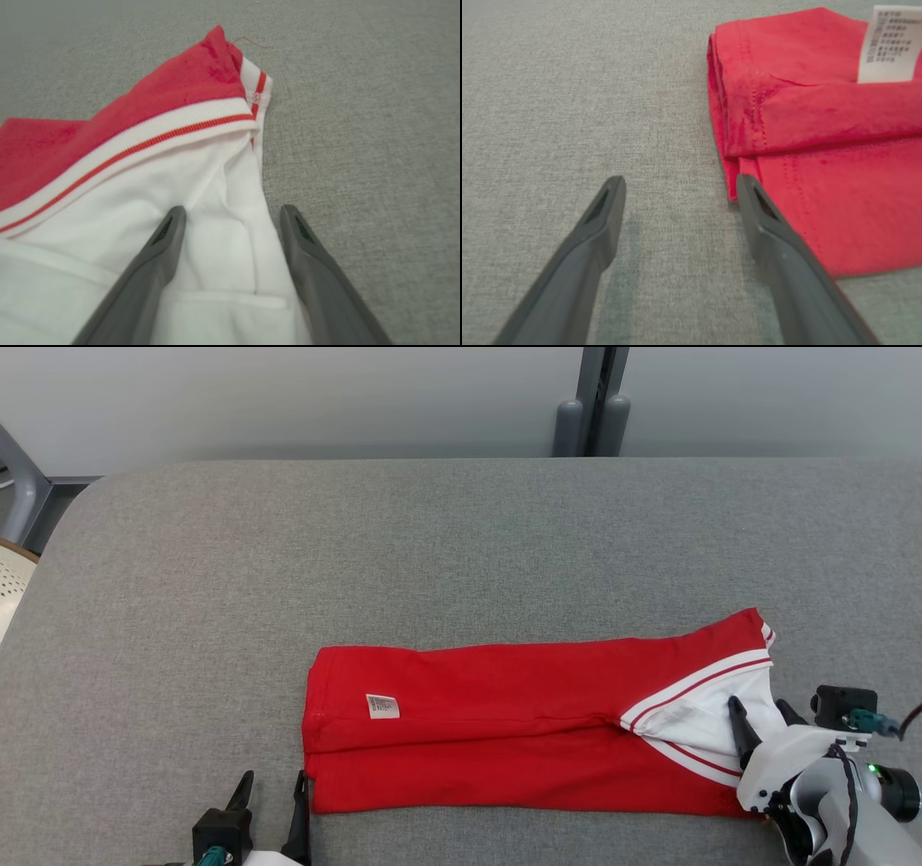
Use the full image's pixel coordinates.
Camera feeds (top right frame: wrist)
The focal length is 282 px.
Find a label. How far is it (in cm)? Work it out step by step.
Location: (896, 44)
Edge pixels: (888, 82), (907, 5)
Apparent span = sqrt((907 - 888)**2 + (82 - 5)**2) = 79 px
Real span ~ 3.4 cm
Depth = focal length * real span / apparent span = 282 * 3.4 / 79 = 12.1 cm
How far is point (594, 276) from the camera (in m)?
0.075
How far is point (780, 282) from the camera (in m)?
0.070
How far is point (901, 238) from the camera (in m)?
0.105
